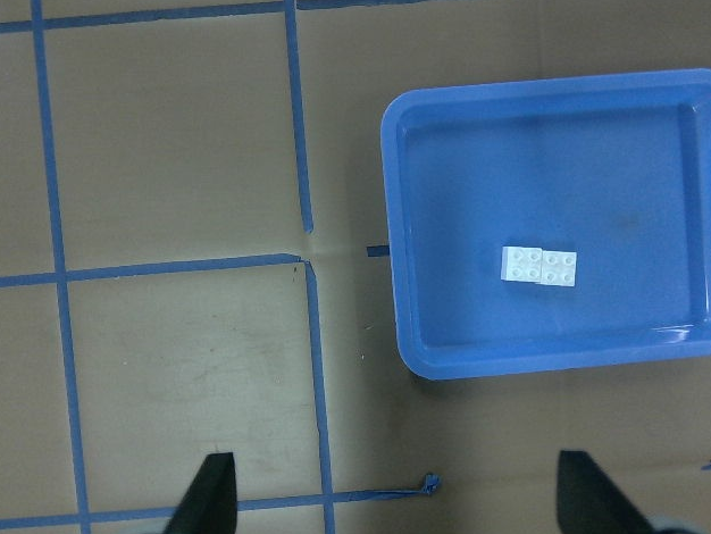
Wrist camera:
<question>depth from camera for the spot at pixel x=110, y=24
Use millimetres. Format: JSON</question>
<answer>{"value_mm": 503}</answer>
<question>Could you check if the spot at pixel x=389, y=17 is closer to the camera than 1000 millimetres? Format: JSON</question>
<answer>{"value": true}</answer>
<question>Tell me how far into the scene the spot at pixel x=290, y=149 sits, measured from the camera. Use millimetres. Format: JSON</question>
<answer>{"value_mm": 509}</answer>
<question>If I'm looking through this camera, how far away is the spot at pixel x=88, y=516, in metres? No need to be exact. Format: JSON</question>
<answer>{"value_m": 0.52}</answer>
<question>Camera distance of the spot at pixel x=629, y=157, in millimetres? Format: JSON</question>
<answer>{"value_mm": 510}</answer>
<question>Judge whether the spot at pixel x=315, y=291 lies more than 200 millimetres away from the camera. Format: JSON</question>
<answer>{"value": true}</answer>
